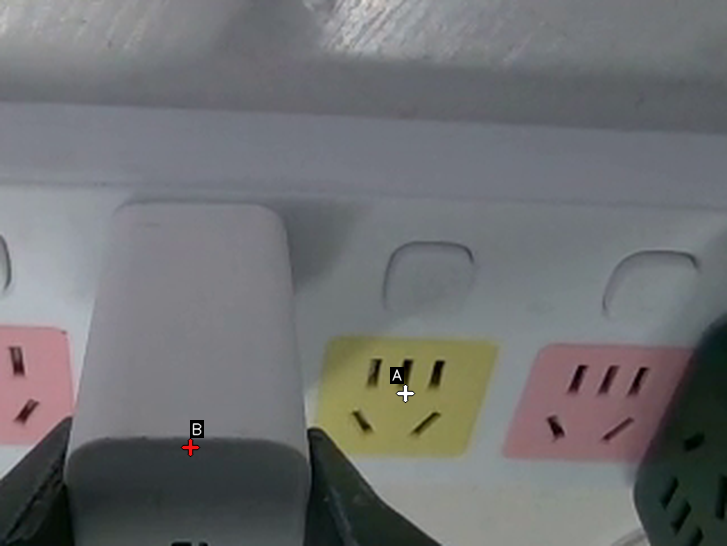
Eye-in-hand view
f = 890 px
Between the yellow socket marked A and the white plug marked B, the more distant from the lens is the yellow socket.
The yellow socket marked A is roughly 0.03m across.
